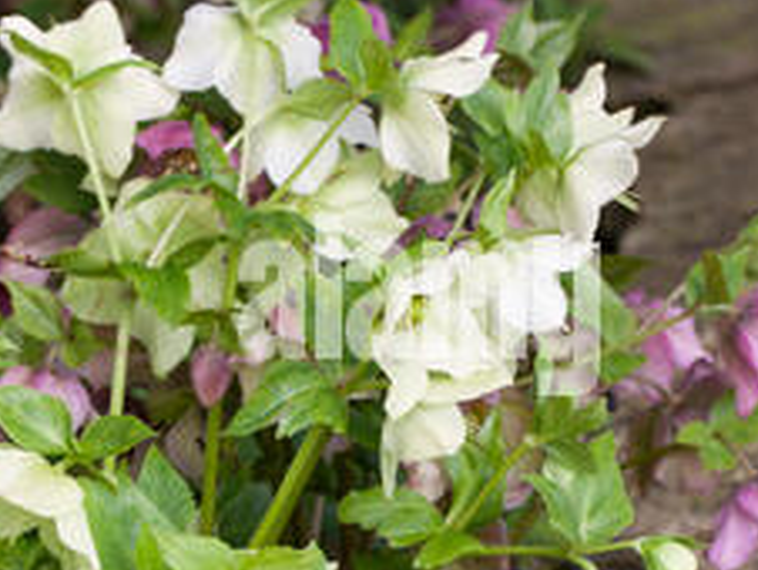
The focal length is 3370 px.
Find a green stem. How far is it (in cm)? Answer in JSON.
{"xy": [290, 487], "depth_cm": 118.5}
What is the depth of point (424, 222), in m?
1.30
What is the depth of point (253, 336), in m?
1.20
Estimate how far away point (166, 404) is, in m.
1.26
